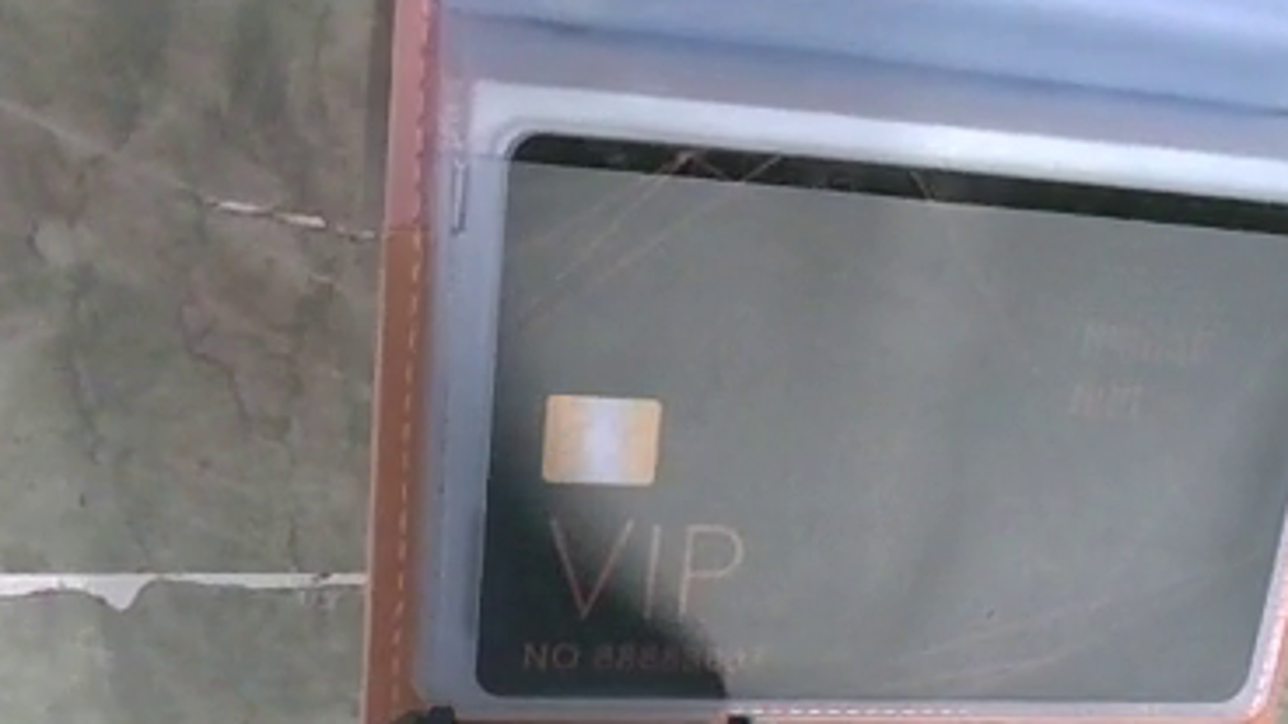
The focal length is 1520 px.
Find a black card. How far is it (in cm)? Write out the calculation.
Position in the image: (908, 403)
Endpoints: (891, 704), (930, 174)
Apparent size = √((930 - 891)² + (704 - 174)²) = 531 px
True size ≈ 5.5 cm
Distance from the camera = focal length · true size / apparent size = 1520 · 5.5 / 531 = 15.7 cm
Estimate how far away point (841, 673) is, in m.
0.16
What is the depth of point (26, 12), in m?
0.13
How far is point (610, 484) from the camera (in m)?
0.15
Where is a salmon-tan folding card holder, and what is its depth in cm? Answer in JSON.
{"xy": [908, 92], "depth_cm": 14.2}
